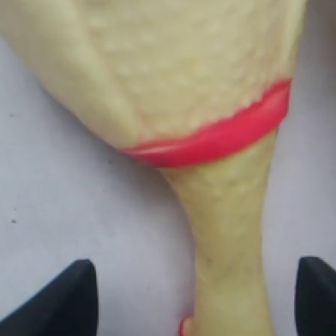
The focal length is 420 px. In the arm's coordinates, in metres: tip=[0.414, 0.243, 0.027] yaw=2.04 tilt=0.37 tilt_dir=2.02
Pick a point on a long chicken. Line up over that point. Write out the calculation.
Long chicken: at (208, 91)
Where the gripper would land: (150, 217)
Gap right in the image ≈ -0.001 m
Gap up in the image ≈ 0.056 m
Image right, in the arm's axes = (cos(yaw), sin(yaw)) = (cos(2.04), sin(2.04)) = (-0.452, 0.892)
Image up, in the arm's axes = (-sin(yaw), cos(yaw)) = (-0.892, -0.452)
Move = gap right × image right + gap up × image up = -0.001 × (-0.452, 0.892) + 0.056 × (-0.892, -0.452) = (-0.050, -0.026) m
New position = tip + move = (0.414, 0.243) + (-0.050, -0.026) = (0.364, 0.217) m
Distance to move = √((-0.050)² + (-0.026)²) = 0.056 m
Already lined up (within 0.02 m)? 0.056 ≥ 0.02, so no
